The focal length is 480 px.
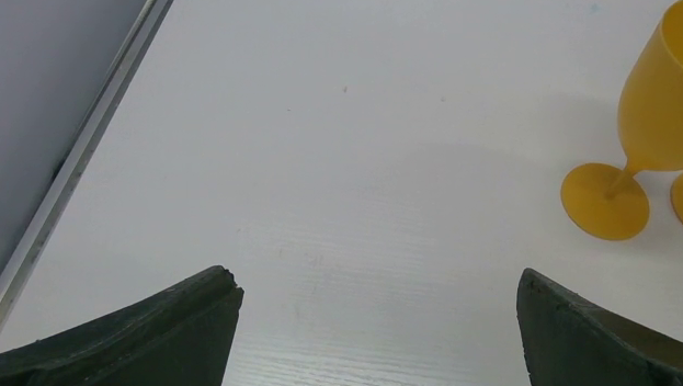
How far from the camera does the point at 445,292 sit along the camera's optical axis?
0.343m

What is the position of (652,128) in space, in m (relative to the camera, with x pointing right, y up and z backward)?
(0.182, 0.038, -0.262)

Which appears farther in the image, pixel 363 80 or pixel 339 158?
pixel 363 80

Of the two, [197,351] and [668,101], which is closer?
[197,351]

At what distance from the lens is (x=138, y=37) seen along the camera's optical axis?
506 millimetres

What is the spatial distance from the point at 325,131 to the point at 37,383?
14.34 inches

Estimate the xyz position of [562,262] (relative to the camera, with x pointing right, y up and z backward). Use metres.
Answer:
(0.172, -0.054, -0.351)

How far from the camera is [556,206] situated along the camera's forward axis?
1.234 ft

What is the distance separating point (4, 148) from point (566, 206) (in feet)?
1.514

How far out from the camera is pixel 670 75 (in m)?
0.237

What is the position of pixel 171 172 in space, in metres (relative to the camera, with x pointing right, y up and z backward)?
(-0.138, 0.016, -0.407)

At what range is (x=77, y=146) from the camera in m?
0.443

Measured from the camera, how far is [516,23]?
488mm

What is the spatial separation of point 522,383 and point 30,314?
34.6 centimetres

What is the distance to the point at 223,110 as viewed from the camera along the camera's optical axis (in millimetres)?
439

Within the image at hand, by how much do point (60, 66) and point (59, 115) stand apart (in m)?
0.044

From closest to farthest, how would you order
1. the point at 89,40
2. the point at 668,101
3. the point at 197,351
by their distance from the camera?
the point at 197,351 → the point at 668,101 → the point at 89,40

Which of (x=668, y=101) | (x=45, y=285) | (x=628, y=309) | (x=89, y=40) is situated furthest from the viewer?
(x=89, y=40)

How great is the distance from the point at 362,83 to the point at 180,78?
0.168 metres

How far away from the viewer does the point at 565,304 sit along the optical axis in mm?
102

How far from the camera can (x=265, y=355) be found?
32.6cm

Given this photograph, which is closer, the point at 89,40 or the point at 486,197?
the point at 486,197

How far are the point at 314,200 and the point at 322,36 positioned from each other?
18.7 cm
